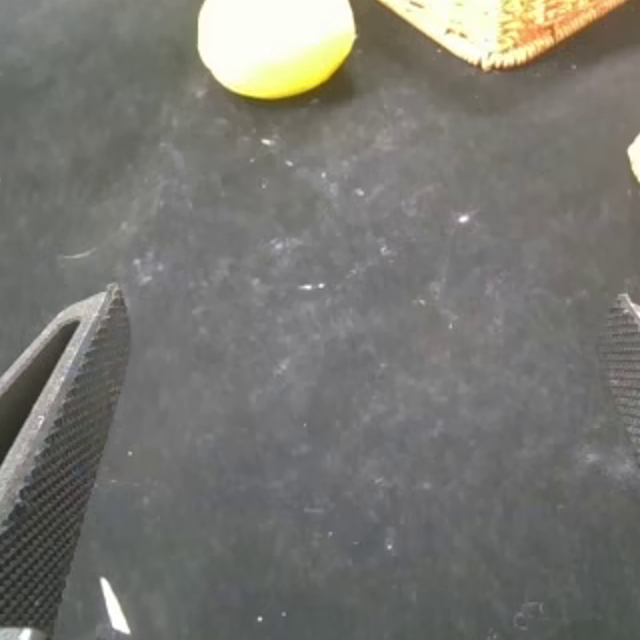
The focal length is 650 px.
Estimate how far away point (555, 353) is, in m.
0.251
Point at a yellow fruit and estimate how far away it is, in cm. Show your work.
Position in the image: (277, 23)
Edge pixels: (199, 40), (353, 40)
Apparent size = 353 − 199 = 154 px
Real size ≈ 8.1 cm
Depth = focal length × real size ÷ apparent size = 650 × 8.1 ÷ 154 = 34.2 cm
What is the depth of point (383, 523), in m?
0.230
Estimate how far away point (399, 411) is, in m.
0.251
